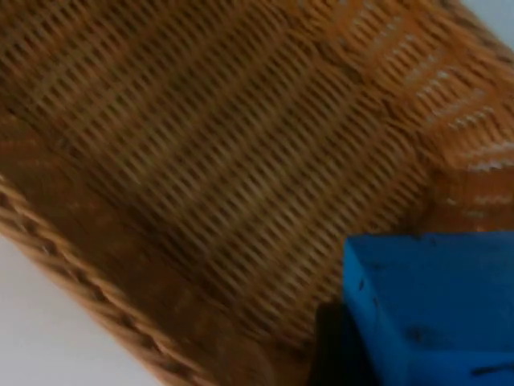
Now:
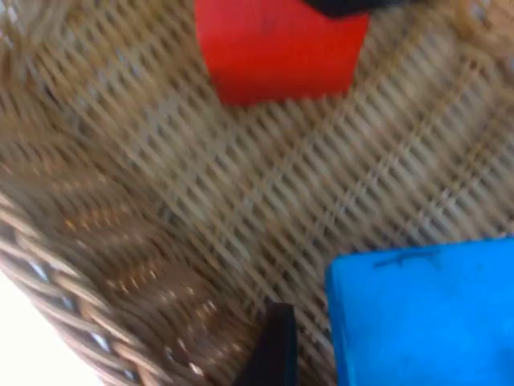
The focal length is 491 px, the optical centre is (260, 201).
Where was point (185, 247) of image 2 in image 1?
[80, 170]
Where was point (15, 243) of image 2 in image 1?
out of view
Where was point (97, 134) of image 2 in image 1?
[10, 76]
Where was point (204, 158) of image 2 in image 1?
[99, 103]
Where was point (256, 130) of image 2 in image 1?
[143, 85]
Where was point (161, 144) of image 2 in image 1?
[65, 88]
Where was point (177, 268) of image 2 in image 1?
[73, 184]
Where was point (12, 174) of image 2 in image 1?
out of view
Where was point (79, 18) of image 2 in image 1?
out of view
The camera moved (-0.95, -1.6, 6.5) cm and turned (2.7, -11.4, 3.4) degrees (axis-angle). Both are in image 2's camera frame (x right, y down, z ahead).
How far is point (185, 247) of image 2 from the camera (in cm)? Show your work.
Same point in image 1: (80, 170)
Lens distortion: small
Without the rotation = (80, 170) rotated by (-2.7, 11.4, -3.4) degrees = (184, 202)
Disparity in y = 202 - 247 = -45 px
Pixels from centre = 202 - 201 = 1 px
Depth = (focal length * move down - pixels from centre * move ahead) / disparity = (491 * (-1.6) - 1 * 6.5) / (-45) = (-785.6 - 6.5) / (-45) = -792.1 / (-45) = 17.6 cm
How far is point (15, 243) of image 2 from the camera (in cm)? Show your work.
Same point in image 1: out of view, so can't triangulate
Estimated depth: about 12.6 cm
